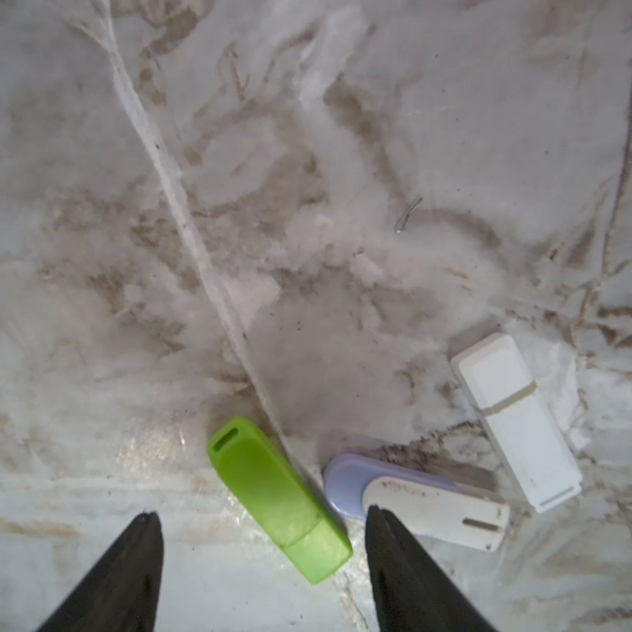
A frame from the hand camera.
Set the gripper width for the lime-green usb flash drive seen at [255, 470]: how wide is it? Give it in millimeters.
19 millimeters
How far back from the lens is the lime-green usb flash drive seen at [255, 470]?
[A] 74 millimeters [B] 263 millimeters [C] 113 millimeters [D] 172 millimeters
C
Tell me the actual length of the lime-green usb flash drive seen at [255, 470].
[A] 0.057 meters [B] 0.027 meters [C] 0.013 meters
A
